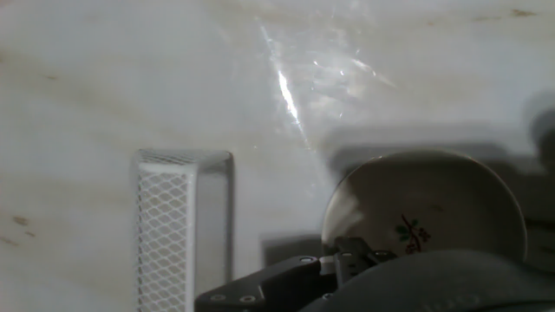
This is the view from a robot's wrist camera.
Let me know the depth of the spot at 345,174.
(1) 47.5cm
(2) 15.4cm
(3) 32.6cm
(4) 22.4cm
(4) 22.4cm
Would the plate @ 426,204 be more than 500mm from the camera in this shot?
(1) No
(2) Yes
(1) No
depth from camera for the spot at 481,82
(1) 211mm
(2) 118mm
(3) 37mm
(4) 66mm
(1) 211mm
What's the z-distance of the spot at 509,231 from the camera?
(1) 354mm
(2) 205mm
(2) 205mm
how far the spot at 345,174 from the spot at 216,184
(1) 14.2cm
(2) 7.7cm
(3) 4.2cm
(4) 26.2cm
(2) 7.7cm
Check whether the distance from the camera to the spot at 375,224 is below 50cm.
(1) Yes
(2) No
(1) Yes
